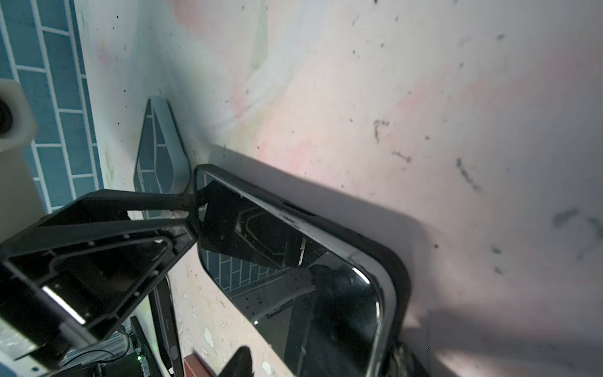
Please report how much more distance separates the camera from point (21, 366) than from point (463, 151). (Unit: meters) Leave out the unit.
0.049
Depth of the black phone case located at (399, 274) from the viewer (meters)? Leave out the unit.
0.083
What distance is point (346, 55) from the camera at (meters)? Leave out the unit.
0.094
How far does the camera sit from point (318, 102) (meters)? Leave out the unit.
0.105
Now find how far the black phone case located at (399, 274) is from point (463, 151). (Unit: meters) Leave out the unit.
0.041
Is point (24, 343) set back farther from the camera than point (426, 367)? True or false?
True.
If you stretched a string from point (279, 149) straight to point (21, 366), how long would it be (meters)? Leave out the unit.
0.151
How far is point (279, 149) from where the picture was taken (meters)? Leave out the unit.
0.126
